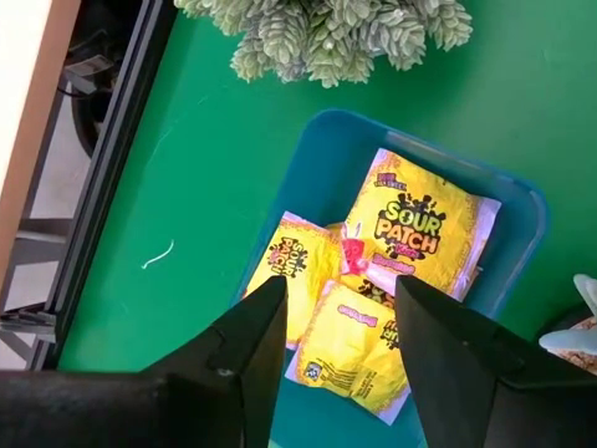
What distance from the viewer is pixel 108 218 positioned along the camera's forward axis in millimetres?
368

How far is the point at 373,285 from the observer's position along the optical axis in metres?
0.25

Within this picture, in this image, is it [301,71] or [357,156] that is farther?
[357,156]

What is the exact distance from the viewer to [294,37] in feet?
0.61

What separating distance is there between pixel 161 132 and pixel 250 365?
314 mm

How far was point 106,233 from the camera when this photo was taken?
0.37 metres

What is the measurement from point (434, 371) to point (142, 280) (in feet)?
1.05

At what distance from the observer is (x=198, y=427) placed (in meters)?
0.05

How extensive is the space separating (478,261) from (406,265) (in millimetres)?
47

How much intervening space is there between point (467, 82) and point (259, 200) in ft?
0.53

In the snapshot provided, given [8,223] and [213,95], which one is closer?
[213,95]

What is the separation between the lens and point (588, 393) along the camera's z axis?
42 mm

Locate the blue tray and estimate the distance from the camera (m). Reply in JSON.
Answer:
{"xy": [518, 218], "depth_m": 0.239}

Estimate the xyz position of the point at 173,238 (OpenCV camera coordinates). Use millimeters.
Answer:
(-106, 12, 340)

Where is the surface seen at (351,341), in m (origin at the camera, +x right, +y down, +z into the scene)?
(0.033, 0.073, 0.251)

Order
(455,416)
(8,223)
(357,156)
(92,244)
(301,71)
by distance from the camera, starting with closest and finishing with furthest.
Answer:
(455,416) < (301,71) < (357,156) < (92,244) < (8,223)

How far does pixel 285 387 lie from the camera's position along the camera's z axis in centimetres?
26.9

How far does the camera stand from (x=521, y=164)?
241 millimetres
